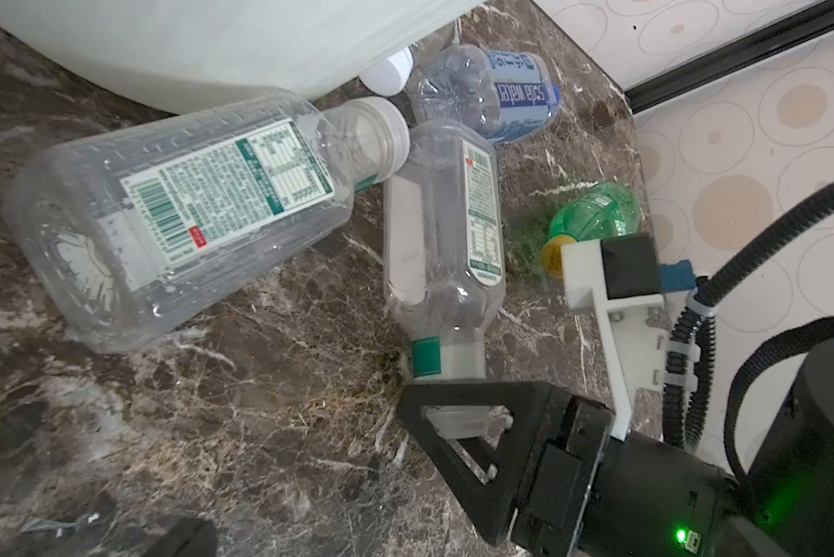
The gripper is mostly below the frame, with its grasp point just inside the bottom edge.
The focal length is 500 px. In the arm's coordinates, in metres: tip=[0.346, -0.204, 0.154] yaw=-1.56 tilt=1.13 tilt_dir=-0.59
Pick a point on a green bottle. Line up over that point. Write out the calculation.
Green bottle: pixel (604, 213)
Where the gripper would land: (147, 517)
Gap right in the picture ≈ 0.295 m
Gap up in the picture ≈ 0.208 m
Picture right, in the arm's axes = (cos(yaw), sin(yaw)) = (cos(-1.56), sin(-1.56)) = (0.011, -1.000)
Picture up, in the arm's axes = (-sin(yaw), cos(yaw)) = (1.000, 0.011)
Move = gap right · picture right + gap up · picture up = 0.295 · (0.011, -1.000) + 0.208 · (1.000, 0.011) = (0.211, -0.293) m
New position = tip + move = (0.346, -0.204) + (0.211, -0.293) = (0.557, -0.497) m
Length of the move = √(0.211² + (-0.293)²) = 0.361 m
Lined up already (within 0.02 m)? 0.361 ≥ 0.02, so no
